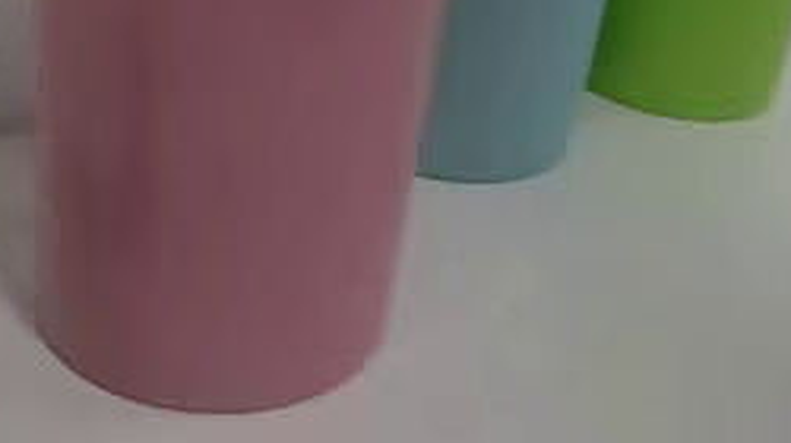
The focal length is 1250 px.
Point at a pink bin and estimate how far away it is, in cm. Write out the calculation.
Position in the image: (232, 80)
Edges: (39, 80), (428, 80)
Size in the image = 428 − 39 = 389 px
Actual size ≈ 14.3 cm
Depth = focal length × actual size / size in the image = 1250 × 14.3 / 389 = 46.0 cm
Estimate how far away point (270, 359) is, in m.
0.477
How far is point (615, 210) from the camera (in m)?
0.674
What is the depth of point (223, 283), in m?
0.456
